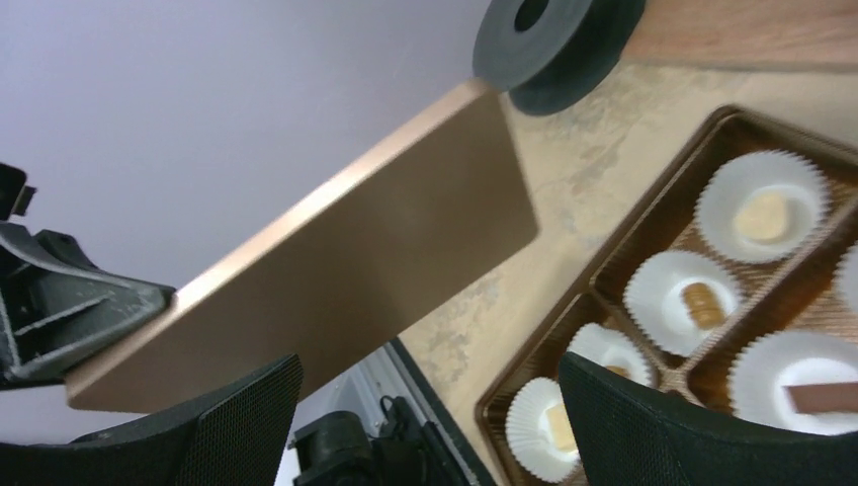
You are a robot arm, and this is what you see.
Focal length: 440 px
A card covers exactly one half of the image, left or right. Which half must it be if the paper cup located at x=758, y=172 is showing?
left
To separate the paper cup from the gripper, is it good advice to move the paper cup toward the camera image's right?
yes
